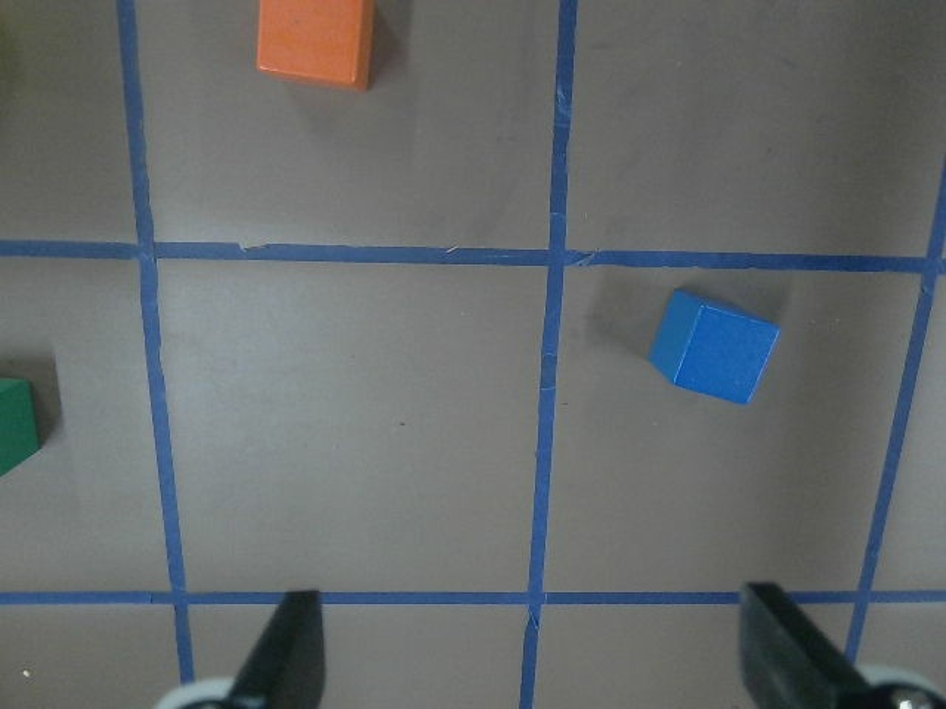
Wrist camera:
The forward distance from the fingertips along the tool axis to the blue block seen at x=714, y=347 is 22.9 cm.
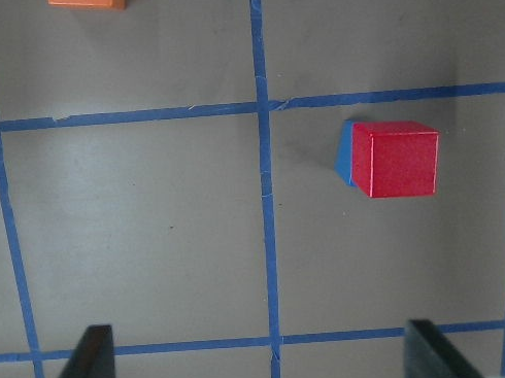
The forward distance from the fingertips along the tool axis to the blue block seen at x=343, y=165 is 26.2 cm.
